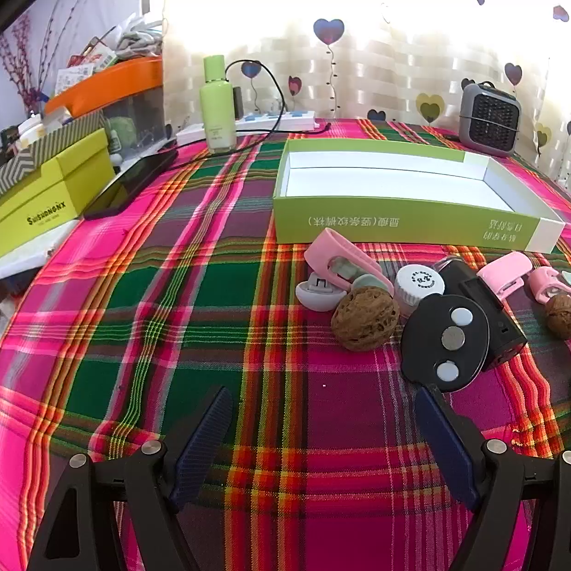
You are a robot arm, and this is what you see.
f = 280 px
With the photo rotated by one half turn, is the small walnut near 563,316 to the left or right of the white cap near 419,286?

Left.

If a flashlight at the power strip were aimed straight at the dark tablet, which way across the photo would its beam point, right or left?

Left.

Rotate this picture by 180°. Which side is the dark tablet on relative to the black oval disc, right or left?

Right.

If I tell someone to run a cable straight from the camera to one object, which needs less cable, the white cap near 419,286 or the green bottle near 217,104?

The white cap.

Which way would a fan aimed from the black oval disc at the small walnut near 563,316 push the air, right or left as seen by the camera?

Right.

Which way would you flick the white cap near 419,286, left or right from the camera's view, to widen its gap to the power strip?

Right.

